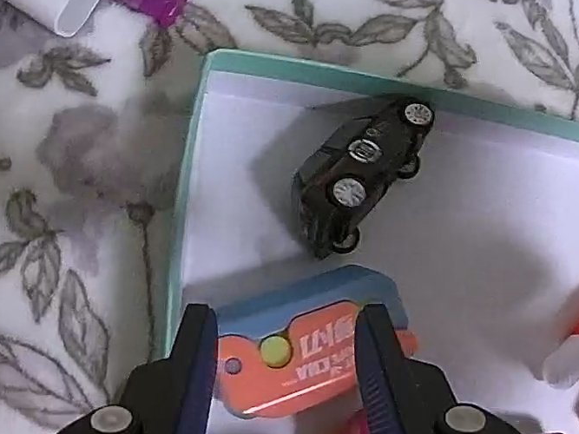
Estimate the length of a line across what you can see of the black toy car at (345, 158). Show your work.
Actual span ≈ 2.9 cm
Edges: (323, 139), (387, 192)
Apparent span = √((387 - 323)² + (192 - 139)²) = 83 px
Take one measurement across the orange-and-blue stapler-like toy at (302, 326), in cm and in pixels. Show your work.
Actual span ≈ 4.1 cm
Edges: (289, 285), (327, 401)
Apparent span = √((327 - 289)² + (401 - 285)²) = 122 px
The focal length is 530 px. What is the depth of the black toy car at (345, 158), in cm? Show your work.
Distance from the camera = focal length × actual span / apparent span = 530 × 2.9 / 83 = 18.5 cm
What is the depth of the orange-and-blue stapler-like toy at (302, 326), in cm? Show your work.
Distance from the camera = focal length × actual span / apparent span = 530 × 4.1 / 122 = 17.8 cm
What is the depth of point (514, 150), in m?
0.24
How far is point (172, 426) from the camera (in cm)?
7.9
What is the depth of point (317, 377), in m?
0.16
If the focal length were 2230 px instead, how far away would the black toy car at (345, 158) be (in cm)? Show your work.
Distance from the camera = focal length × actual span / apparent span = 2230 × 2.9 / 83 = 77.9 cm
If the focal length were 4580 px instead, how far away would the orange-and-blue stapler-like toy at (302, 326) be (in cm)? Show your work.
Distance from the camera = focal length × actual span / apparent span = 4580 × 4.1 / 122 = 153.9 cm
